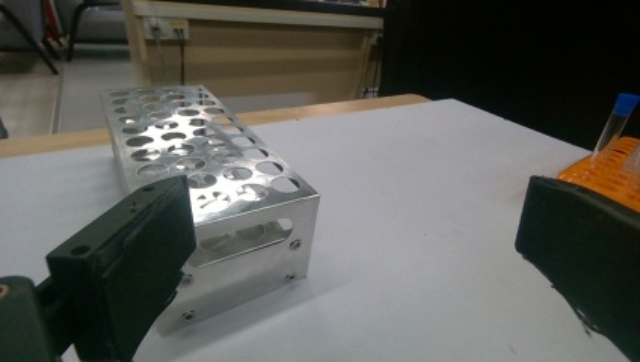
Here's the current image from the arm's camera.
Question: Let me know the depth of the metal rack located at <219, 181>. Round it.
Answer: The metal rack located at <219, 181> appears at a camera distance of 21 centimeters.

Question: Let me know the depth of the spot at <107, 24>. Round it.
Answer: The spot at <107, 24> appears at a camera distance of 331 centimeters.

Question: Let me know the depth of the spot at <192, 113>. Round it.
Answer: The spot at <192, 113> appears at a camera distance of 30 centimeters.

